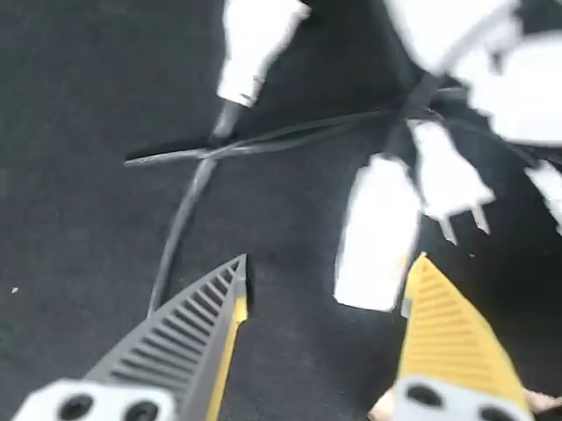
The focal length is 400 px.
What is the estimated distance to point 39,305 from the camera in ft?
0.635

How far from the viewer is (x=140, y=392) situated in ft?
0.237

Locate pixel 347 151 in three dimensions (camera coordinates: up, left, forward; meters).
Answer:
(0.022, -0.030, 0.158)

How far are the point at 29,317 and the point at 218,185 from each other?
12.0cm

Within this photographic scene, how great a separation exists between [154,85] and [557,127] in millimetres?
141

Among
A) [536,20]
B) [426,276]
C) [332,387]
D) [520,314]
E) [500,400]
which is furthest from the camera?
[332,387]

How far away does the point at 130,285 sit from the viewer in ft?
0.611

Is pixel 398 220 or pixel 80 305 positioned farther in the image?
pixel 80 305

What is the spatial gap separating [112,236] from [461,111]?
152mm

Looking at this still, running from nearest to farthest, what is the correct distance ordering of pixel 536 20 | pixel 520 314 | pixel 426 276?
pixel 426 276, pixel 536 20, pixel 520 314

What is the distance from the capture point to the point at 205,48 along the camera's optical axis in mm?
146

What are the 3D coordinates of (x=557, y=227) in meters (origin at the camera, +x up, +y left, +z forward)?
(-0.009, -0.119, 0.167)

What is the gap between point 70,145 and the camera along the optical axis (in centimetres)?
16.2

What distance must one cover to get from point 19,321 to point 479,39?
0.757ft

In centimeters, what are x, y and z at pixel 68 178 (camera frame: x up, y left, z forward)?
(1.1, 8.5, 16.7)

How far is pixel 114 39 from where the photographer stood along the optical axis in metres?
0.146

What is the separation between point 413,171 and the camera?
159 mm

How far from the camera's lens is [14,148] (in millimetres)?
163

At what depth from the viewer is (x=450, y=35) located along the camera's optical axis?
4.91 inches

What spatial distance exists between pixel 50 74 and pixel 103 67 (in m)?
0.021

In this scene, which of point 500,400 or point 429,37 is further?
point 429,37

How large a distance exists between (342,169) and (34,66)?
124 mm

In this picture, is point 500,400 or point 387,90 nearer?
point 500,400
